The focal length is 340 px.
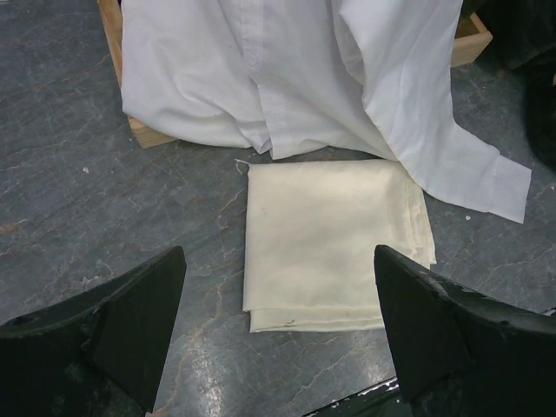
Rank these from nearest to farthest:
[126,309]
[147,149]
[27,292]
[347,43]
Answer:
[126,309] < [347,43] < [27,292] < [147,149]

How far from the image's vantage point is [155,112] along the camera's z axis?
1.350ft

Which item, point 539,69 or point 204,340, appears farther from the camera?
point 539,69

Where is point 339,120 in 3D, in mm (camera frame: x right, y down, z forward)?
(71, -111, 430)

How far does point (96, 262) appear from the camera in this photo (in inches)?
16.36

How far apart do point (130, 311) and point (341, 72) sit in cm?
35.9

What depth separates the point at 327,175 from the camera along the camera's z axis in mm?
471

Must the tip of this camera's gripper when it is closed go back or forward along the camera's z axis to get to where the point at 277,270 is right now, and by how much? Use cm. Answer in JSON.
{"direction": "forward", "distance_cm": 27.1}

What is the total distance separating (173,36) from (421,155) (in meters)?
0.351

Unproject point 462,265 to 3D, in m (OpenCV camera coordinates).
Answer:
(0.244, 0.078, 0.458)

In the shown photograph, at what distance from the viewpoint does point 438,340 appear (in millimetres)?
87

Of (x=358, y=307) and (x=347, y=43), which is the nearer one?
(x=347, y=43)

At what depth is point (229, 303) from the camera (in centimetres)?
41.4

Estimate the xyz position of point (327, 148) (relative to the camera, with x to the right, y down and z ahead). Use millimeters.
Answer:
(66, -88, 499)

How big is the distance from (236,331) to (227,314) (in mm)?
23

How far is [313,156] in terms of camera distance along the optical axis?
0.492 meters

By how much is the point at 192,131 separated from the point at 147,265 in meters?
0.350

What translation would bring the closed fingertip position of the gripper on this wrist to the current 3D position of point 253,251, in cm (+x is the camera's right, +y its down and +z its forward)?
(-3.5, 3.5, 27.6)

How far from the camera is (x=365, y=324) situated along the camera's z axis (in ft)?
1.351

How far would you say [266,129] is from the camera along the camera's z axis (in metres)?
0.451

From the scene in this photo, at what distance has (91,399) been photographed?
0.251ft

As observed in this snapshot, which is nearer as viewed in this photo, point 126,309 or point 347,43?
point 126,309

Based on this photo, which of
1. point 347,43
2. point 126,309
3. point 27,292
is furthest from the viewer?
point 27,292

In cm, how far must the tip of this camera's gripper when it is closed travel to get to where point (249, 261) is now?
27.8

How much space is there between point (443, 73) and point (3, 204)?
59.2 centimetres

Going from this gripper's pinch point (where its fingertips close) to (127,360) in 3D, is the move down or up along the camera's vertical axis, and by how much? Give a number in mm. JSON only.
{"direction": "down", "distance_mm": 23}

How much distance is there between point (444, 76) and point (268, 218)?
0.971ft
